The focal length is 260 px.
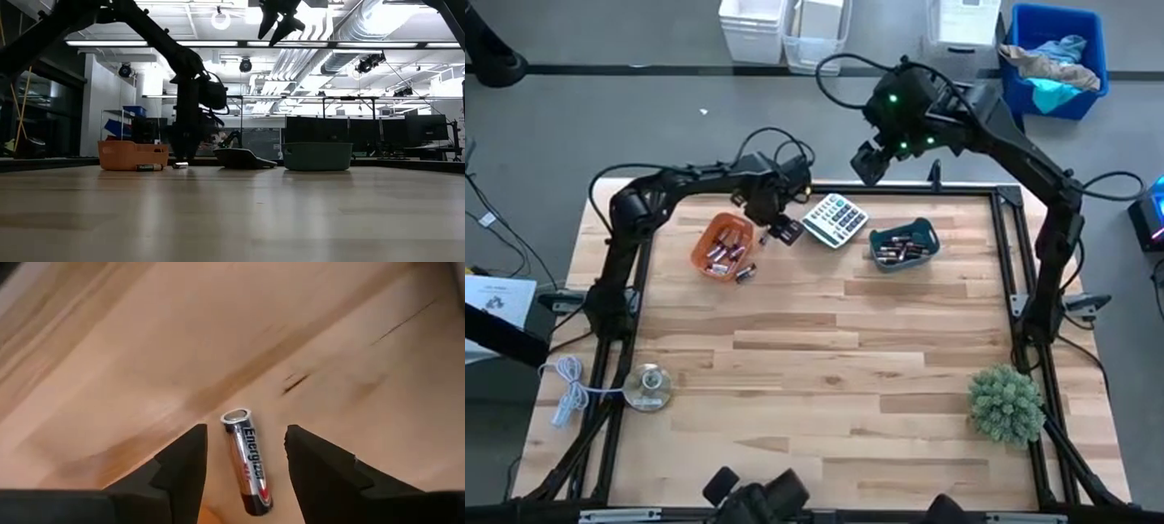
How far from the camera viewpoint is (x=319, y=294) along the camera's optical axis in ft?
0.342

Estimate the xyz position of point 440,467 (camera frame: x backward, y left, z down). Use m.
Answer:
(-0.127, -0.099, 0.035)

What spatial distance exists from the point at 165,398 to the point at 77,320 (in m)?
0.051

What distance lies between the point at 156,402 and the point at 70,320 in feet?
0.170

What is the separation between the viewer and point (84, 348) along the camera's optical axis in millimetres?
117

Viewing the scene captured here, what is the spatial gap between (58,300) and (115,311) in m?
0.025

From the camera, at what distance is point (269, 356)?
113mm

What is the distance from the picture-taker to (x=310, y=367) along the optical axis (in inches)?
4.49

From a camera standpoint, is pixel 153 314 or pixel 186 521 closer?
pixel 186 521

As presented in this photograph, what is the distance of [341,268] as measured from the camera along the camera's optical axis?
101mm

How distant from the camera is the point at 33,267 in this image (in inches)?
4.18

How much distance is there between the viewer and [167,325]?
111 millimetres

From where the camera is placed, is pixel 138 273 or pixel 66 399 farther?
pixel 66 399

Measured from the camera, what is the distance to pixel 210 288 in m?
0.106

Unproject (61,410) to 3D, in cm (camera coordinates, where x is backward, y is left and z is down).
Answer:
(-12.8, 8.5, 0.9)

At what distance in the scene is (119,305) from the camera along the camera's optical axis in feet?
0.359

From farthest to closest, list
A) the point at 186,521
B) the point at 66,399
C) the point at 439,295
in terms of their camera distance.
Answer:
the point at 66,399 > the point at 439,295 > the point at 186,521

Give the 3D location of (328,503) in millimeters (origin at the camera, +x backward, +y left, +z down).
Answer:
(-71, -26, 30)

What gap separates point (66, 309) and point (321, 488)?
122 millimetres

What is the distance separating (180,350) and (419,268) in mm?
98

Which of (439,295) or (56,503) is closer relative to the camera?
(56,503)

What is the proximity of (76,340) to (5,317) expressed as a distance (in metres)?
0.033

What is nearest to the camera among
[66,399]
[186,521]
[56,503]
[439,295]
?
[56,503]
